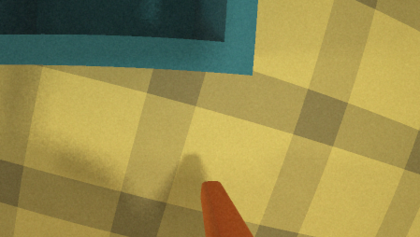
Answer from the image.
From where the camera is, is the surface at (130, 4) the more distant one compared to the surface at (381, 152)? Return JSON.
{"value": false}
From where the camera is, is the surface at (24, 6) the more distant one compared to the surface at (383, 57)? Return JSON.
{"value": false}
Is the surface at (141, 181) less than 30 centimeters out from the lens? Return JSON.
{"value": true}
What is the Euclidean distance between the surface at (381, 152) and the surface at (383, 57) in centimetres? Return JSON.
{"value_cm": 3.8}
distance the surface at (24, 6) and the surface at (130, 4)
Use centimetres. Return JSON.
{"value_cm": 3.5}
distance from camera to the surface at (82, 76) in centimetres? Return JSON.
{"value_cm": 13.1}
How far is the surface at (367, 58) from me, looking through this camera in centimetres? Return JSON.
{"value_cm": 14.4}
